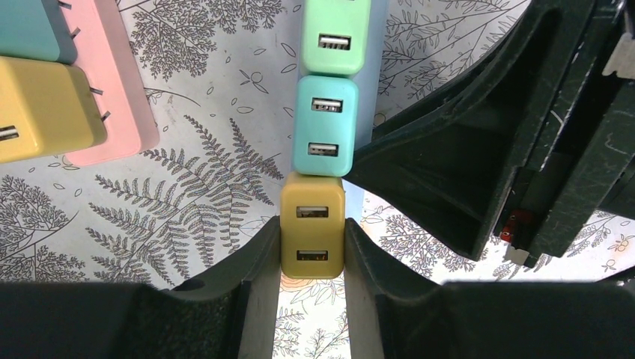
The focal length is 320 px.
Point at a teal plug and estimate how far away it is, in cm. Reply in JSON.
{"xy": [327, 100], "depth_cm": 12.8}
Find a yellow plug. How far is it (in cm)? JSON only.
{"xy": [311, 201], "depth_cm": 12.3}
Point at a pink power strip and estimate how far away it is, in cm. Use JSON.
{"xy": [106, 63], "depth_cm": 16.5}
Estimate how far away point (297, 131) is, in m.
0.129
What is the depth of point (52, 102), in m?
0.139
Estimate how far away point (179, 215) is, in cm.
21.3
